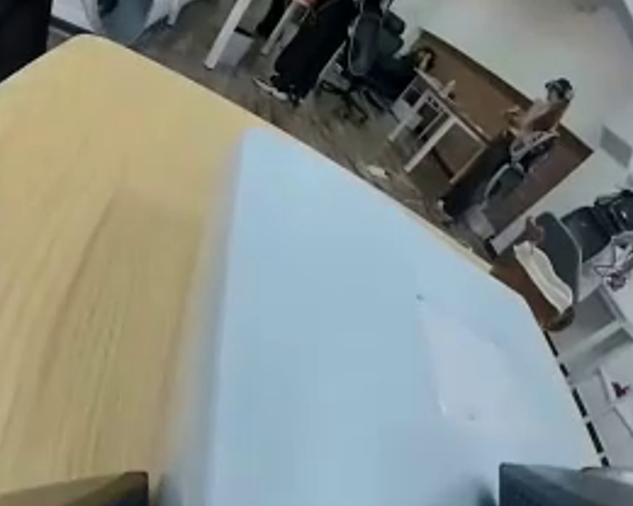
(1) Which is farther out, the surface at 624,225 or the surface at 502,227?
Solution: The surface at 502,227.
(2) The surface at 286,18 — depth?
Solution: Approximately 11.6 feet.
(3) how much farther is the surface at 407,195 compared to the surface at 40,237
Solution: Approximately 10.3 feet.
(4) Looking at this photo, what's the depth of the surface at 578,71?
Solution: Approximately 12.2 feet.
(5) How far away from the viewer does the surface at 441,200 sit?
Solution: Approximately 12.3 feet.
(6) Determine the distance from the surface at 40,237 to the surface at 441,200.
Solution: Approximately 12.8 feet.
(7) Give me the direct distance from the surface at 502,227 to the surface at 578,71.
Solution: Approximately 7.4 feet.
